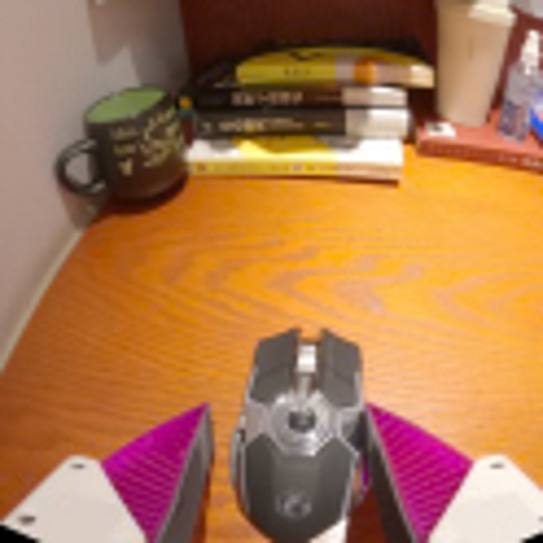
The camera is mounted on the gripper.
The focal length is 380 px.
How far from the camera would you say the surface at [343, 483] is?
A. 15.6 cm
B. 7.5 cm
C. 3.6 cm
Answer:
A. 15.6 cm
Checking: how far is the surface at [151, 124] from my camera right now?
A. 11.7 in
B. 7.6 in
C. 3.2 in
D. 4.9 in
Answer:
A. 11.7 in
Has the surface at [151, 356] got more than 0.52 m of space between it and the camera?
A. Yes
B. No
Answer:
B. No
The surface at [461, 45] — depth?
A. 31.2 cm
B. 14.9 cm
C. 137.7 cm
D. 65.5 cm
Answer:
A. 31.2 cm
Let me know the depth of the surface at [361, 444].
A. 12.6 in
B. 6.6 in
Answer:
B. 6.6 in
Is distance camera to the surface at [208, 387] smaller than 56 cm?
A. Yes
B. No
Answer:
A. Yes
